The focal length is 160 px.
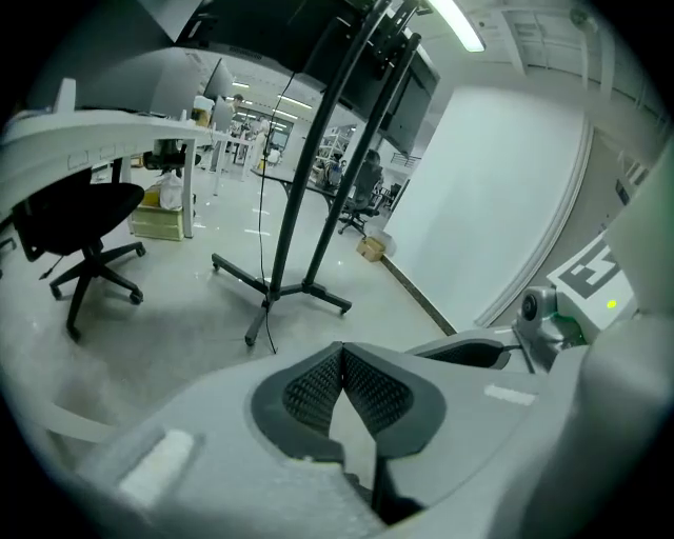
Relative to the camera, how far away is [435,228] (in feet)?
4.372

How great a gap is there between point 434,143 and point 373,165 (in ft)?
2.404

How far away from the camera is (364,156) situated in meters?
0.544

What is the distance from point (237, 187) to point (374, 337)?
9.014 ft

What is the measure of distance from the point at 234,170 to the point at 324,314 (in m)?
3.992

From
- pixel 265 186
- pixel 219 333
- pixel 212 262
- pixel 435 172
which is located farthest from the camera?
pixel 265 186

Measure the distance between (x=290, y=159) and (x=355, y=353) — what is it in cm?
559.6

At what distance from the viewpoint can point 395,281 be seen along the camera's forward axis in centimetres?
159.8

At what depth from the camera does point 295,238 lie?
4.989ft

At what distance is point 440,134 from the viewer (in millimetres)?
1211

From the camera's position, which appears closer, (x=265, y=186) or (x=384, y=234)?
(x=384, y=234)

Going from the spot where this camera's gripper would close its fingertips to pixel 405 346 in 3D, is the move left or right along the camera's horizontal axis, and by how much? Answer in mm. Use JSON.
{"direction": "right", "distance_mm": 422}

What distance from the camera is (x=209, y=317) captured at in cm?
56.8

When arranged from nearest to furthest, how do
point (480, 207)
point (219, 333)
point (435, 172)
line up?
point (219, 333), point (480, 207), point (435, 172)

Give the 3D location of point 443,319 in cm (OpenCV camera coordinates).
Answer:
(92.3, 46.6, 119.9)

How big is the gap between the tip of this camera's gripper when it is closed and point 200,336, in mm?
709

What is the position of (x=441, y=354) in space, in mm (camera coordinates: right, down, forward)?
(81, 69, 102)

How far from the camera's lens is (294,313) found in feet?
2.634

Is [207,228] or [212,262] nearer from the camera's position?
[212,262]

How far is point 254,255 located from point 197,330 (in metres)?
0.647

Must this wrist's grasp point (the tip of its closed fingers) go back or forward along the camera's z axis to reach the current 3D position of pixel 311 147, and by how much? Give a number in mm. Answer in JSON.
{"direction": "forward", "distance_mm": 314}

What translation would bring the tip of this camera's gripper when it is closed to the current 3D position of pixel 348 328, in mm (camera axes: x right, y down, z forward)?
(49, 300, 746)

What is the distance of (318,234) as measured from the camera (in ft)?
6.003

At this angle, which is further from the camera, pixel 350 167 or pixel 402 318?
pixel 402 318

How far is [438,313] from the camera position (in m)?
1.248

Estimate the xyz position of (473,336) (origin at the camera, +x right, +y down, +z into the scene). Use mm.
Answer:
(108, 56, 98)

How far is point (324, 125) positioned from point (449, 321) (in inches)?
61.57
